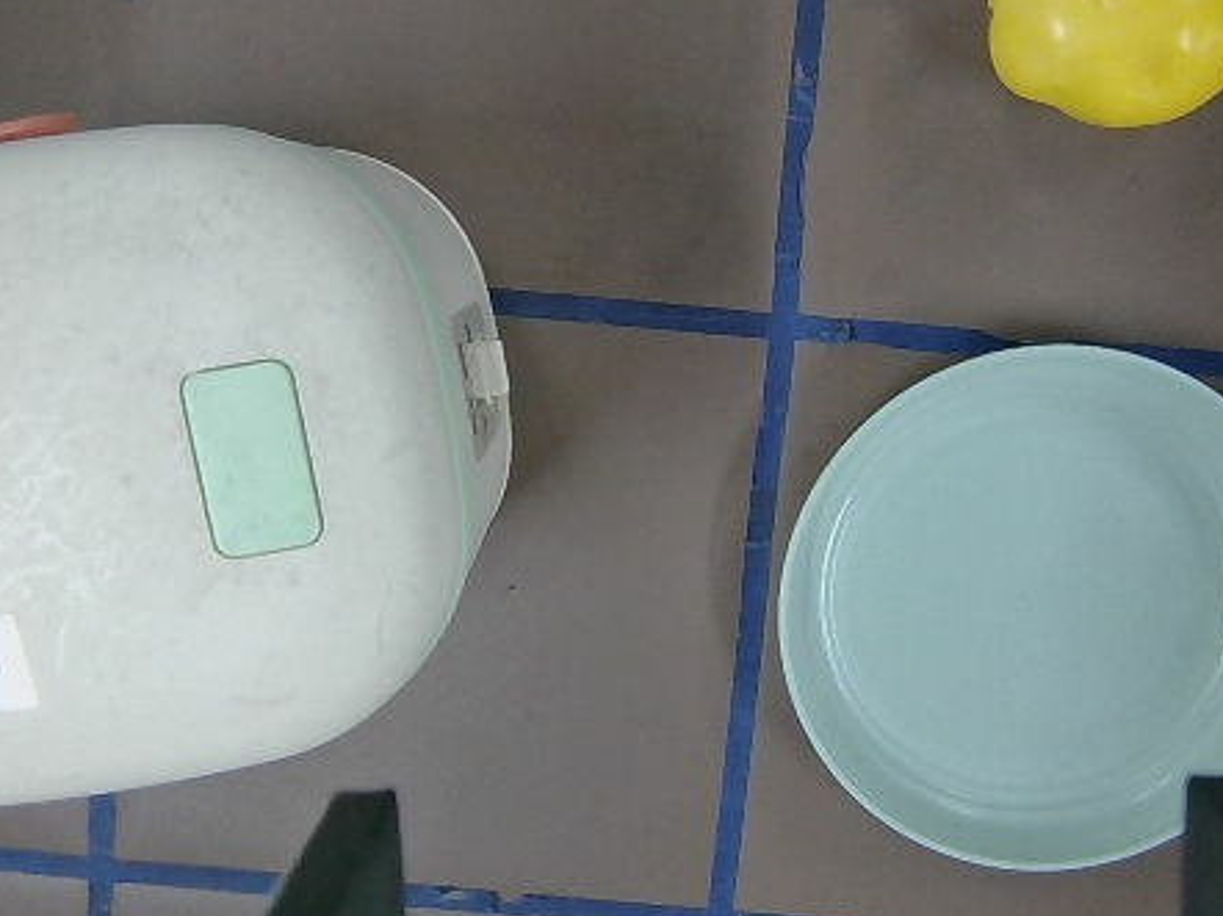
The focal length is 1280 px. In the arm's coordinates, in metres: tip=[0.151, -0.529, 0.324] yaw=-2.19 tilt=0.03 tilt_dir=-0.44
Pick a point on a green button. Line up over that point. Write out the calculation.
Green button: pixel (244, 413)
Going straight down, the gripper lands at: (729, 442)
Offset right in the image ≈ -0.115 m
Offset up in the image ≈ 0.036 m
Image right, in the arm's axes = (cos(yaw), sin(yaw)) = (cos(-2.19), sin(-2.19)) = (-0.580, -0.814)
Image up, in the arm's axes = (-sin(yaw), cos(yaw)) = (0.814, -0.580)
Move = offset right × image right + offset up × image up = -0.115 × (-0.580, -0.814) + 0.036 × (0.814, -0.580) = (0.096, 0.073) m
Target = tip + move = (0.151, -0.529) + (0.096, 0.073) = (0.247, -0.456) m
Length of the move = √(0.096² + 0.073²) = 0.121 m
Already lined up (within 0.02 m)? 0.121 ≥ 0.02, so no
